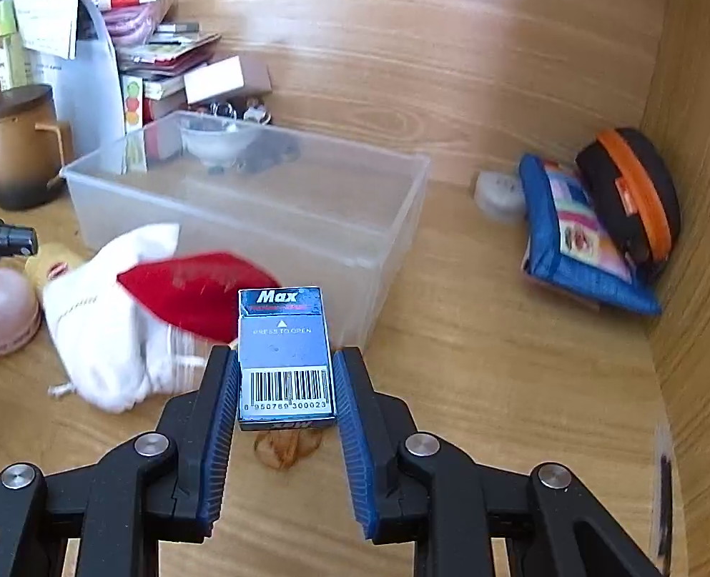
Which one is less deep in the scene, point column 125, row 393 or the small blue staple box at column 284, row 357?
the small blue staple box at column 284, row 357

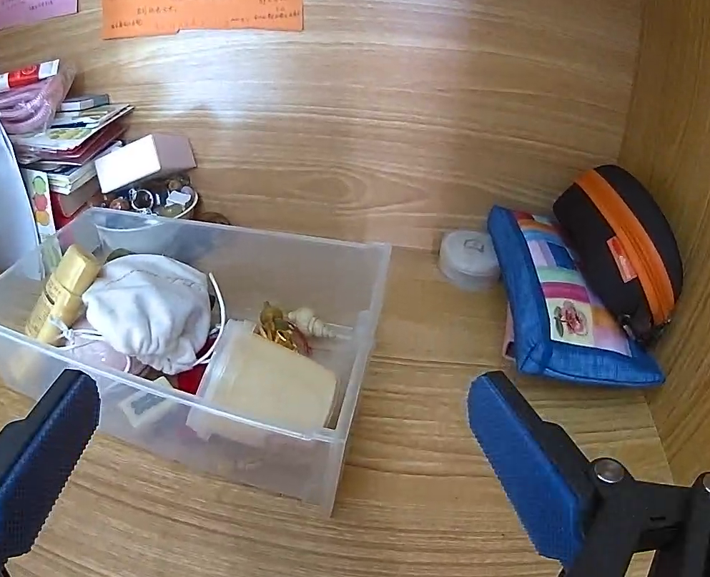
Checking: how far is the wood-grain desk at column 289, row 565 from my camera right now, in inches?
7.6 in

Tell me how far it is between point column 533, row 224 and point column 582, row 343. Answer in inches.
5.2 in

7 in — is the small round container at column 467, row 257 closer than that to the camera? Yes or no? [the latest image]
no

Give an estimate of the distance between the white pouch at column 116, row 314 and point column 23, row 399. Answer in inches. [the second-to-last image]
3.8 in

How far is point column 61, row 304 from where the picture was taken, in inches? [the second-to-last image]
8.3 in

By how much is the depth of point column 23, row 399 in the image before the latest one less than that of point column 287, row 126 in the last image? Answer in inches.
7.3 in

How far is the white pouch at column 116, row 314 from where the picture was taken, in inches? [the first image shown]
7.7 in

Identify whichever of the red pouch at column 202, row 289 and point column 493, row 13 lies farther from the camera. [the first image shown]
point column 493, row 13

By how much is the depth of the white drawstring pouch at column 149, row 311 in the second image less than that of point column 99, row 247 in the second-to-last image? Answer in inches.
3.2 in

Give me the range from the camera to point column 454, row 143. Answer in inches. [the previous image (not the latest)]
18.4 in

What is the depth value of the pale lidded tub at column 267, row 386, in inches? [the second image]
8.2 in

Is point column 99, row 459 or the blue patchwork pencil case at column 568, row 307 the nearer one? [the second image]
point column 99, row 459

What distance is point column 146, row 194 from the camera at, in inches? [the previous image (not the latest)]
10.3 in

